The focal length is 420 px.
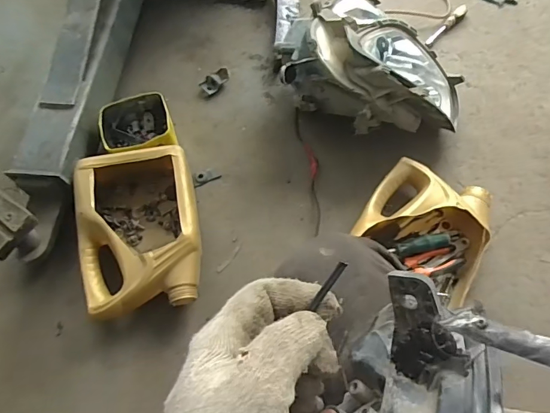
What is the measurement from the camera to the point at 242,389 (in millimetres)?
191

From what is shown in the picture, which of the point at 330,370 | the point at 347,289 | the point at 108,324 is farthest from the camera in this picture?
the point at 108,324

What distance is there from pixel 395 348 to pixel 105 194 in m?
0.755

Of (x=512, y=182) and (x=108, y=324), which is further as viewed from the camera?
(x=512, y=182)

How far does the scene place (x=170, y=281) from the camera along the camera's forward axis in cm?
71.2

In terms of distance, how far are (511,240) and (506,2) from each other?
651 millimetres

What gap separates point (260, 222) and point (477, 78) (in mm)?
598

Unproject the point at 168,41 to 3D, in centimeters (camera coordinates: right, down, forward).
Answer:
(-26.2, -40.6, 102.4)

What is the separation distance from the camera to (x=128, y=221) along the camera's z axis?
82.2 cm

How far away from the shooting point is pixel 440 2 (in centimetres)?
106.9

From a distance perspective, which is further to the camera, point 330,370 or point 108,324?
point 108,324

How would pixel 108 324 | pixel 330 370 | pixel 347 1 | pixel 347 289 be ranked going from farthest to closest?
pixel 347 1 > pixel 108 324 > pixel 347 289 > pixel 330 370

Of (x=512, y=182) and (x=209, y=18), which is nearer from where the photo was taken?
(x=512, y=182)

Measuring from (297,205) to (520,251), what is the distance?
42.2 centimetres

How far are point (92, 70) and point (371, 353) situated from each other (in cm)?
79.8

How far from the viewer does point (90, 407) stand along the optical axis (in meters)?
0.729

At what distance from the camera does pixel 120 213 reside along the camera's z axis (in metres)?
0.831

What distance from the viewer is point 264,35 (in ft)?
3.359

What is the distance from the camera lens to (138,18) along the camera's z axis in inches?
40.77

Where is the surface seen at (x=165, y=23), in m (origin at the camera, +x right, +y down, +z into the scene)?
(-0.277, -0.462, 1.052)

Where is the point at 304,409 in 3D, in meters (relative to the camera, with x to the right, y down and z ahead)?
(0.016, 0.115, 0.245)

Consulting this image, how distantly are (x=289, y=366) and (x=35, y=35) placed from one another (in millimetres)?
1233

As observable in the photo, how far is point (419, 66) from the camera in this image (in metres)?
0.880
